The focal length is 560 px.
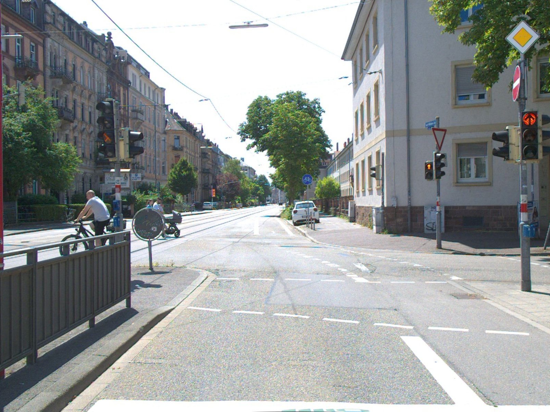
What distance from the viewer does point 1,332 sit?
14.0 ft

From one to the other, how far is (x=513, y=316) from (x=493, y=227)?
1494cm

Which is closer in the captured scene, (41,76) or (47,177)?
(47,177)

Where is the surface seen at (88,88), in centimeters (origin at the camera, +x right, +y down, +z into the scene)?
(-2045, -1226, 6154)

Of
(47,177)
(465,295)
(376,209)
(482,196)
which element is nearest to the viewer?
(465,295)

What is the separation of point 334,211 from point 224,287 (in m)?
40.0

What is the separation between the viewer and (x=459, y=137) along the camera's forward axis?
22035 mm

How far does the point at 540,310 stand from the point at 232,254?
9.69 metres

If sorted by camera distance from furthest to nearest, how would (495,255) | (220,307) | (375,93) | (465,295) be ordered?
1. (375,93)
2. (495,255)
3. (465,295)
4. (220,307)

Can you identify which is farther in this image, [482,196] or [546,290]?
[482,196]

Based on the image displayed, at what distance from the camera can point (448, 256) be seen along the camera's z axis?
15337mm

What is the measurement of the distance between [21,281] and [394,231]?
19.5 metres

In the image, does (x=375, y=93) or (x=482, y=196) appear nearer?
(x=482, y=196)

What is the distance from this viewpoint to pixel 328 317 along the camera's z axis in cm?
759

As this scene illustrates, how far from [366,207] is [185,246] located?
13120 millimetres

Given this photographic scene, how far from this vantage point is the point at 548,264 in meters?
12.8

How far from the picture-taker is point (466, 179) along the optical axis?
22.2 m

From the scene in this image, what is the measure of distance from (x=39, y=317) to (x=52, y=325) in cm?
34

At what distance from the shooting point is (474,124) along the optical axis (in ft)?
71.6

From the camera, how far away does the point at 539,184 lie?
819 inches

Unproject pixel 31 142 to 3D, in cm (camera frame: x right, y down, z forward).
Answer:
(-1559, -387, 3615)

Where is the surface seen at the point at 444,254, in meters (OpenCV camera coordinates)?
(5.02, 1.37, 16.31)

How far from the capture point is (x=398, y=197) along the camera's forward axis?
906 inches
